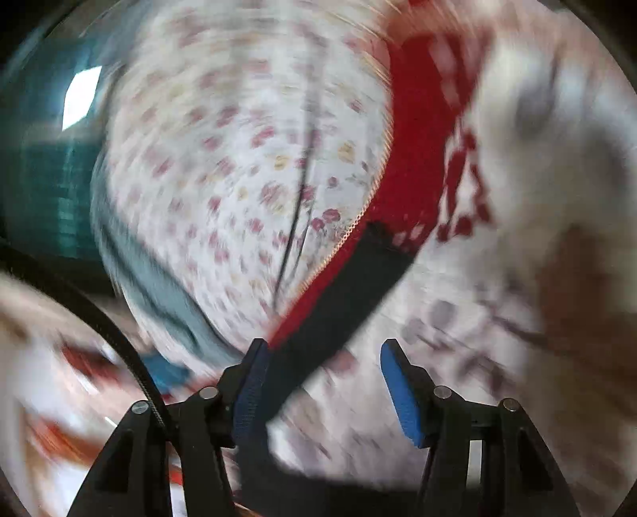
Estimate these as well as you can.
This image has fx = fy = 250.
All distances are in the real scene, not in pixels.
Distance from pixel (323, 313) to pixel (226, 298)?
29.2 cm

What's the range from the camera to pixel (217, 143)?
34.0 cm

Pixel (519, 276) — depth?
13.1 cm

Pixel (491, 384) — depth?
12.5 cm

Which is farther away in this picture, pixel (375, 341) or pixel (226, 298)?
Pixel (226, 298)

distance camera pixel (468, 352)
14.8 cm

